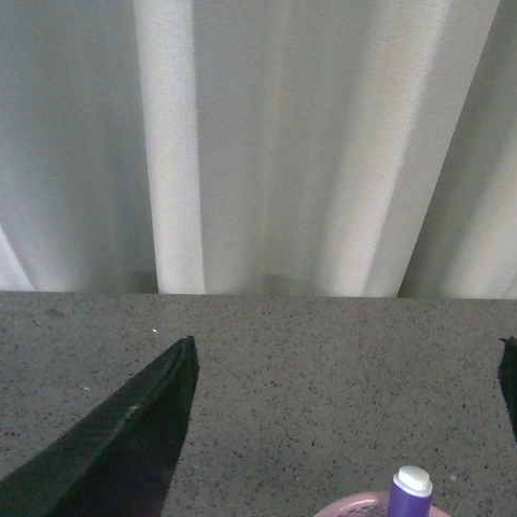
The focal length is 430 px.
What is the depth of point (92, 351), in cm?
33.5
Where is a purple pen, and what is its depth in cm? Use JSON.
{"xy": [410, 489], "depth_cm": 15.3}
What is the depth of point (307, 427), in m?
0.306
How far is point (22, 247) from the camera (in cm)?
34.4
